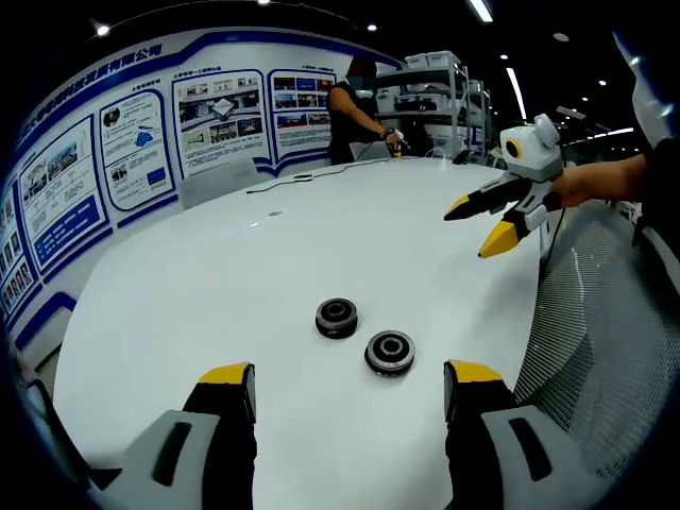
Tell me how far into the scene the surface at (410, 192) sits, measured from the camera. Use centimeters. 66.4 centimeters
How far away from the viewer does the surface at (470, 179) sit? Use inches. 33.9 inches
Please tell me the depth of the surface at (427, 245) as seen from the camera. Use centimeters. 36.8 centimeters
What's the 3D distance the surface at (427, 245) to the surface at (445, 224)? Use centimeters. 11.1 centimeters
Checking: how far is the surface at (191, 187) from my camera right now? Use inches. 33.6 inches
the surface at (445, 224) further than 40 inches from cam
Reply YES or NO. NO
